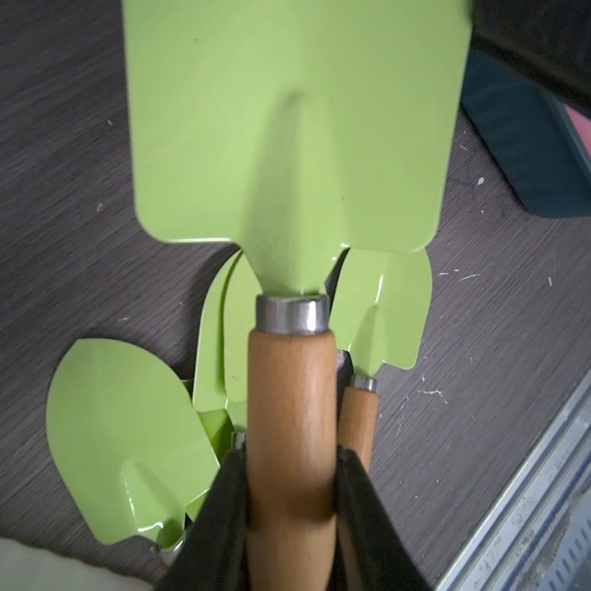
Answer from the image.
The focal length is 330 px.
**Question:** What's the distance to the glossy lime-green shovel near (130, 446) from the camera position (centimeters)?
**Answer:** ~16.5 cm

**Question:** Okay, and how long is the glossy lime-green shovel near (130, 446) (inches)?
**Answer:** ~4.2 in

